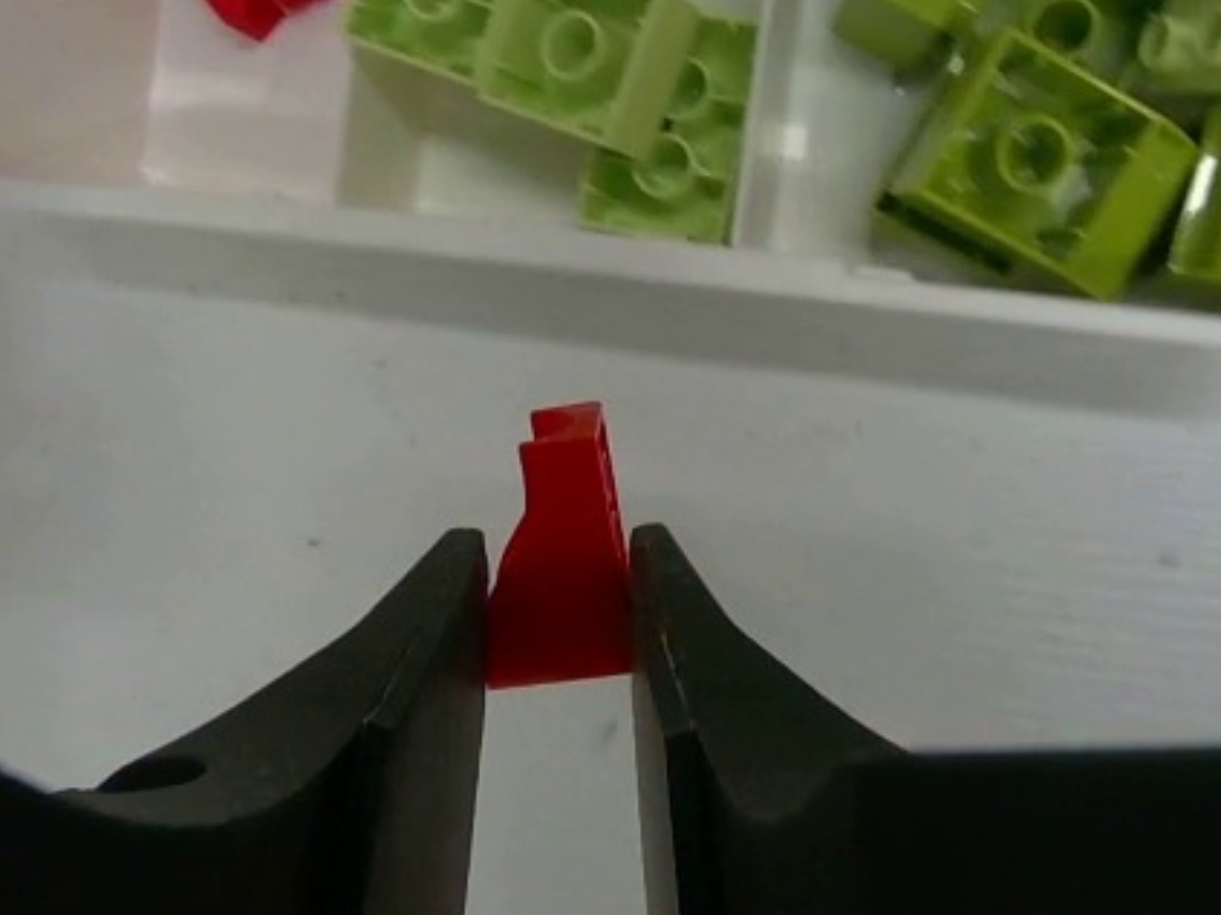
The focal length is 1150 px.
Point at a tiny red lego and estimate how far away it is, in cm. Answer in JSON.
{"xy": [570, 489], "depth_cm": 14.2}
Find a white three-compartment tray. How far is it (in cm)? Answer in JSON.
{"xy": [682, 258], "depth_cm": 19.7}
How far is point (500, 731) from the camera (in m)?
0.274
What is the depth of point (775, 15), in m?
0.219
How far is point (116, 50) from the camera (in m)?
0.284
